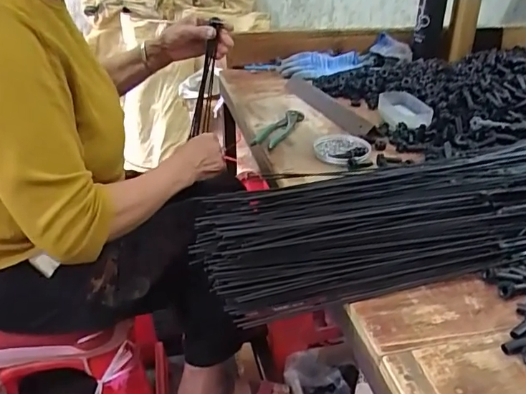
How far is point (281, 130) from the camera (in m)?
0.875
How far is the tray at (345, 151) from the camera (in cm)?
79.7
